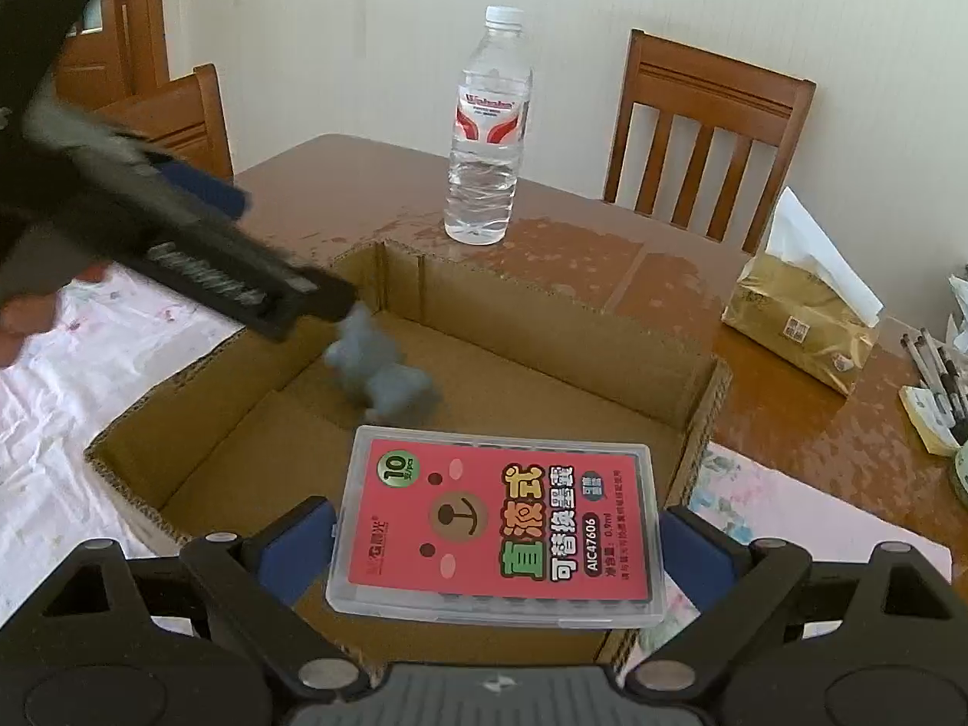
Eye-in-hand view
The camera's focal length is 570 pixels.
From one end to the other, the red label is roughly 2.8 inches.
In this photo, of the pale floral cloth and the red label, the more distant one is the pale floral cloth.
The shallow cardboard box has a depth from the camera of 13.1 inches.
